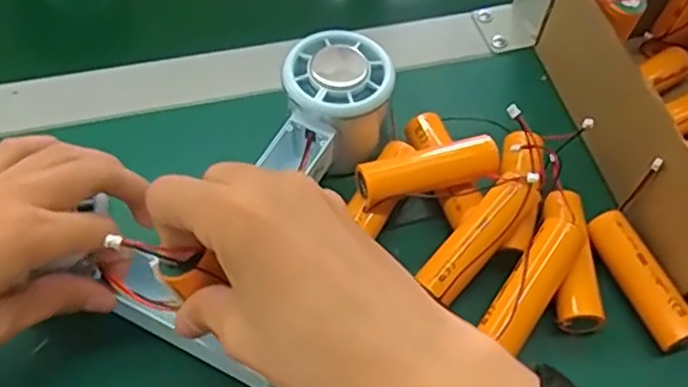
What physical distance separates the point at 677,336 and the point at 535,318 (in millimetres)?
68

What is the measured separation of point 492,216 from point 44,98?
276 millimetres

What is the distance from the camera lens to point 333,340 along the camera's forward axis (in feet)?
0.69

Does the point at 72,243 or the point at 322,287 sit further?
the point at 72,243

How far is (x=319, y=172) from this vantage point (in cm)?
36.9

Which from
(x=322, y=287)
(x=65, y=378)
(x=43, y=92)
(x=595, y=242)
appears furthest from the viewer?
(x=43, y=92)

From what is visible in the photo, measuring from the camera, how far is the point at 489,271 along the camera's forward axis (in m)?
0.35

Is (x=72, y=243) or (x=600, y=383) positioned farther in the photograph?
(x=600, y=383)

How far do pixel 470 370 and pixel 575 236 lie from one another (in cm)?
15.1

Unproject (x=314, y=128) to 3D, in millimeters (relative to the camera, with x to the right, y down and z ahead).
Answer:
(-15, -33, 359)

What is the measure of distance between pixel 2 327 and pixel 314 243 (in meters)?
0.14

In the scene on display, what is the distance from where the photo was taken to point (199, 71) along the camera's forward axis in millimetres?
444

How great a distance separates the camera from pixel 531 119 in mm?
448

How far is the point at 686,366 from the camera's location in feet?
1.13

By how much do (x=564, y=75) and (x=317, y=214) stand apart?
265 millimetres

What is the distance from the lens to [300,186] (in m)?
0.22

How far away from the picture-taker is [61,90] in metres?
0.43

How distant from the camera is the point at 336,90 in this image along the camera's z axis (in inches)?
13.93

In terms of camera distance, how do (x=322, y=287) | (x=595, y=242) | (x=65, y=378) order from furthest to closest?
(x=595, y=242)
(x=65, y=378)
(x=322, y=287)

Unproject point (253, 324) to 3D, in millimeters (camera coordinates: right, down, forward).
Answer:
(-28, 41, 218)

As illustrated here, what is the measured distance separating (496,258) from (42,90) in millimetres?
285

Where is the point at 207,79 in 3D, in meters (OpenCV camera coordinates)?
(-0.088, -0.073, 0.447)

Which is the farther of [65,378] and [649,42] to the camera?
[649,42]
